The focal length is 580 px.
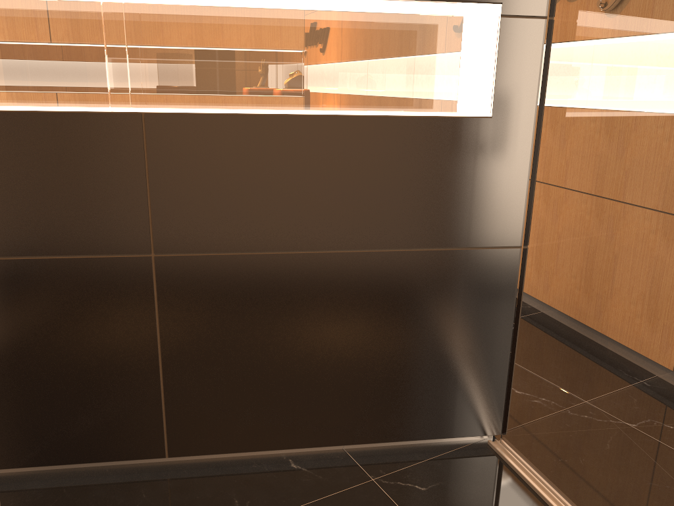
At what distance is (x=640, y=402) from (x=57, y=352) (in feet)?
6.81

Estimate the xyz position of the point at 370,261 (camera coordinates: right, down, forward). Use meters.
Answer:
(0.13, 0.03, 2.32)

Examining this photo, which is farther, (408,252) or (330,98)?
(408,252)

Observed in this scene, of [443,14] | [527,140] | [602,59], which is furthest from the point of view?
[527,140]

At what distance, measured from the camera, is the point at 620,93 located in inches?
72.9

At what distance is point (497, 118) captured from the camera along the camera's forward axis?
87.9 inches

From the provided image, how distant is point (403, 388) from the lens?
8.20 ft

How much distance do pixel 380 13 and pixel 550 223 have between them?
99 centimetres

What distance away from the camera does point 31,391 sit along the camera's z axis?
2263 millimetres

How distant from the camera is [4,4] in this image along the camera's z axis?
74.6 inches

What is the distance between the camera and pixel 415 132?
2.20m

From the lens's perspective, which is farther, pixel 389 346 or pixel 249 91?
pixel 389 346

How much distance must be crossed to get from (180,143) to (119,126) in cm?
21

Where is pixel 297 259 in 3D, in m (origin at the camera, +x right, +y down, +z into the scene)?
(-0.15, 0.03, 2.27)

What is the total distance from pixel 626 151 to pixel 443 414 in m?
1.33

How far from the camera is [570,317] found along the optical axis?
2140 millimetres

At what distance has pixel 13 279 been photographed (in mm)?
2135

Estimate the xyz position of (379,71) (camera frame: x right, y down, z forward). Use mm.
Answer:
(155, -660, 2124)

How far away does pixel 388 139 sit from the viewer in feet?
7.19

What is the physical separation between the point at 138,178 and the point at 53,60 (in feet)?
1.54

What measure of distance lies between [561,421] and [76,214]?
1964mm

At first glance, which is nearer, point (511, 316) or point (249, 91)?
point (249, 91)

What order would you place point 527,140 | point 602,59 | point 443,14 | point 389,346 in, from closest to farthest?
1. point 602,59
2. point 443,14
3. point 527,140
4. point 389,346
